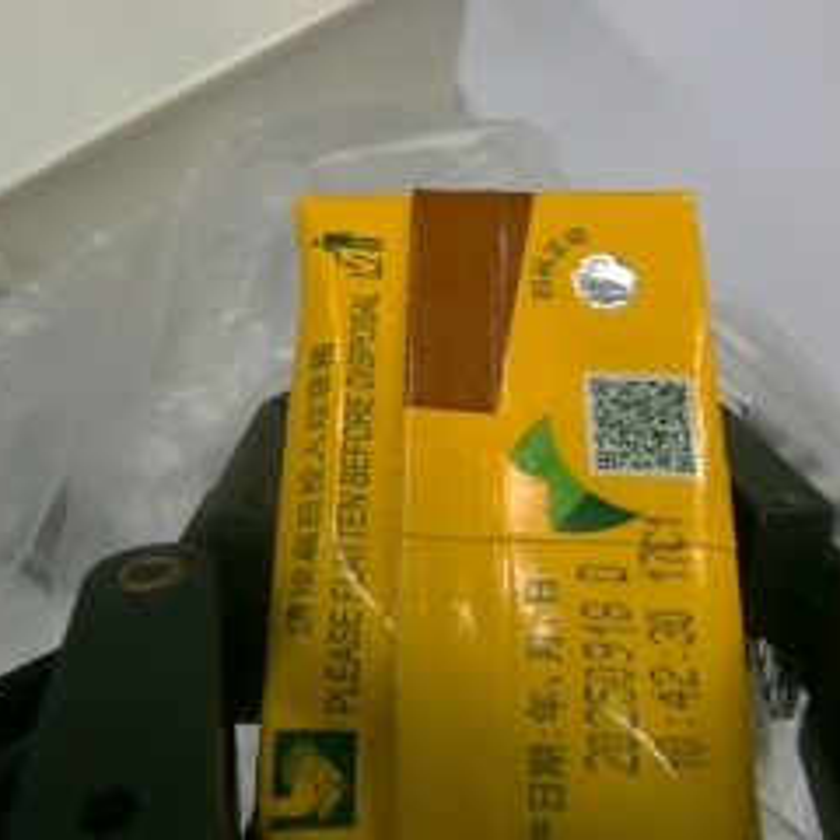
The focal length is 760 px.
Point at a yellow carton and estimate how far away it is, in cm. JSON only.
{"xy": [509, 691], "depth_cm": 6.7}
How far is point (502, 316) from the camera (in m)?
0.079
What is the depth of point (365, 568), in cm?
7.2
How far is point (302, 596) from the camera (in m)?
0.072
